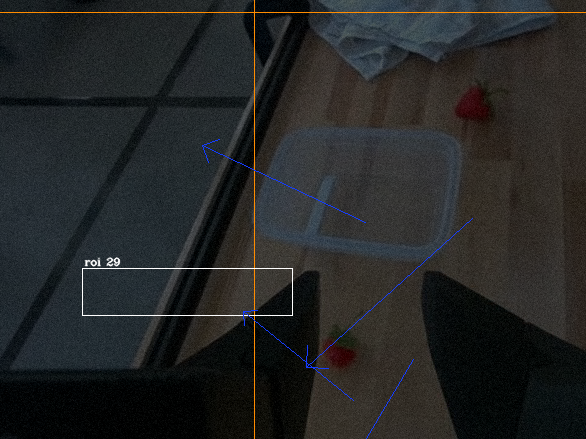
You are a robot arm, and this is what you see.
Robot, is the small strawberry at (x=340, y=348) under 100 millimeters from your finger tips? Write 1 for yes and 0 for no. 0
